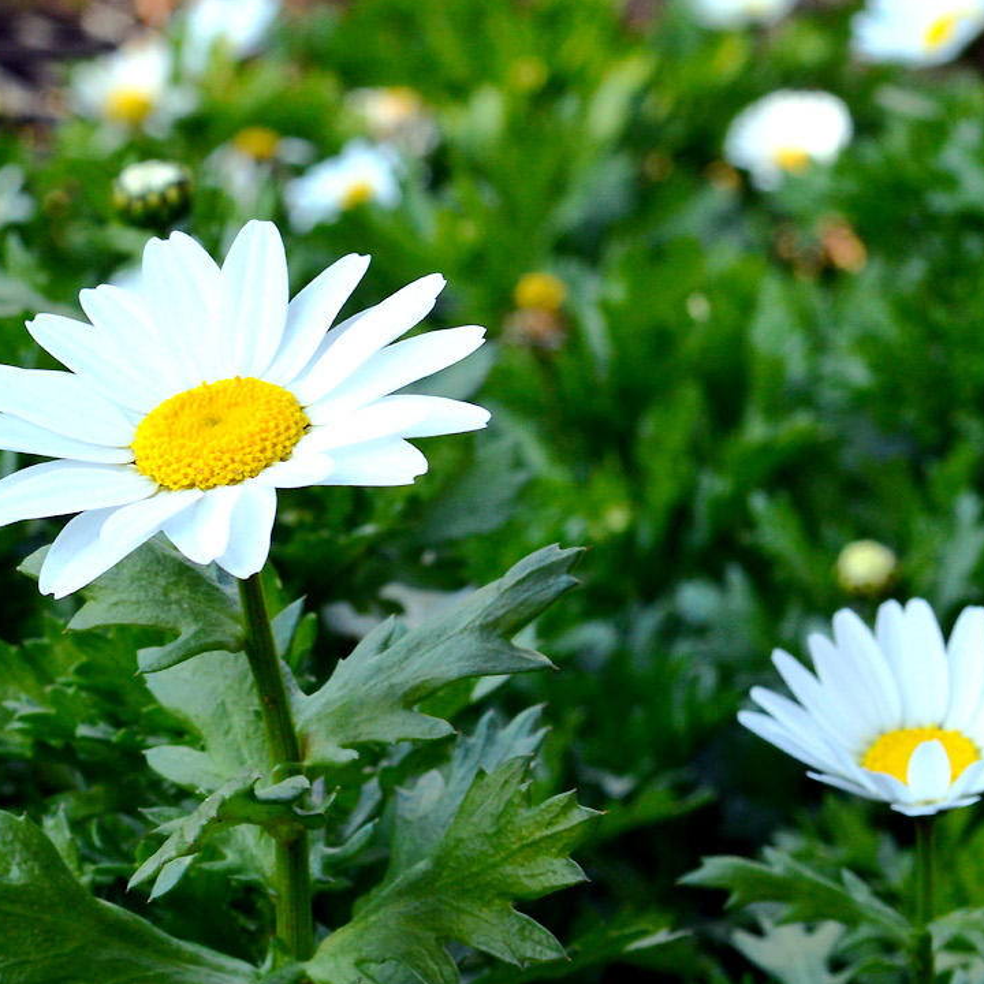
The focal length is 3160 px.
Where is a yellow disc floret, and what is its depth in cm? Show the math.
Pixel: (217, 435)
Edge pixels: (131, 455), (304, 413)
Apparent span = sqrt((304 - 131)**2 + (455 - 413)**2) = 178 px
Actual span ~ 1.3 cm
Distance from the camera = focal length * actual span / apparent span = 3160 * 1.3 / 178 = 23.1 cm
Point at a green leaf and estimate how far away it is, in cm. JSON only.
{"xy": [49, 934], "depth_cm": 25.2}
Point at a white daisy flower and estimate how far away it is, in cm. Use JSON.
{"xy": [207, 406], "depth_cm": 24.2}
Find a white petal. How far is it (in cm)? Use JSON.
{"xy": [47, 495], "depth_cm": 23.4}
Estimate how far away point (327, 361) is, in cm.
24.8
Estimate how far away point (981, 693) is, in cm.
27.8
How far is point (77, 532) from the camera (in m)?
0.232
